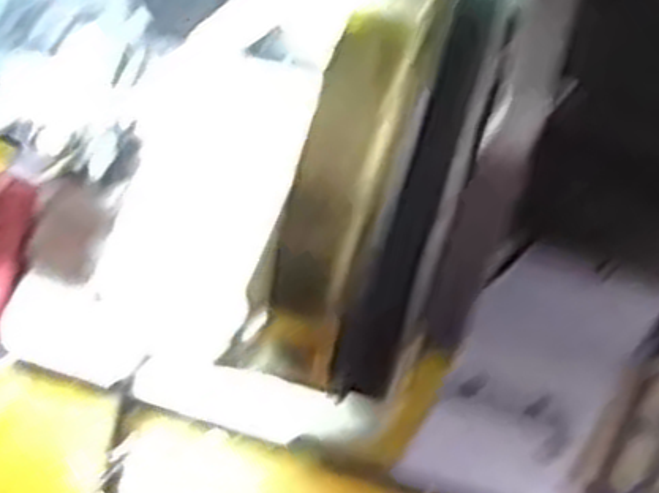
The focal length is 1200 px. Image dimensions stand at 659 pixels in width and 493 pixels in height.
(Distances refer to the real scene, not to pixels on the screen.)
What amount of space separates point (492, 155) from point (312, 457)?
196 millimetres

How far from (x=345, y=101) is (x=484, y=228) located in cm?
4.7

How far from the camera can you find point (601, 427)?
43.9 centimetres

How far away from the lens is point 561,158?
43.9 cm

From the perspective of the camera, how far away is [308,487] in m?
0.441

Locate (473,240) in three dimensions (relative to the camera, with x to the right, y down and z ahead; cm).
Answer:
(3.5, -0.1, 29.2)

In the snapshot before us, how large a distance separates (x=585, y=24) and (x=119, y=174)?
0.550 feet

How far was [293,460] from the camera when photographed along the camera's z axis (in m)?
0.444

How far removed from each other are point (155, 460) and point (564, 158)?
7.35 inches

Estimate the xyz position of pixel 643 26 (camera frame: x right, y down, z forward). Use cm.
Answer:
(10.5, -7.3, 41.2)

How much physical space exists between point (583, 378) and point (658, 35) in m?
0.124

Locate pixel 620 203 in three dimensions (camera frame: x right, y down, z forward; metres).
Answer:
(0.112, -0.016, 0.470)

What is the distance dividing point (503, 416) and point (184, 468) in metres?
0.120

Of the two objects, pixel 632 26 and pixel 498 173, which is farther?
pixel 632 26

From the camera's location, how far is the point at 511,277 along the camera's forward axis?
1.506 feet

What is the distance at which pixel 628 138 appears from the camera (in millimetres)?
435

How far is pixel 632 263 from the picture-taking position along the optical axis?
0.475m

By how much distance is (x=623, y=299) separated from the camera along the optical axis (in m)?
0.468

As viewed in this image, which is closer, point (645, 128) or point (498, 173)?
point (498, 173)

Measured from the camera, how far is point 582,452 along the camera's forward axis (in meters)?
0.437
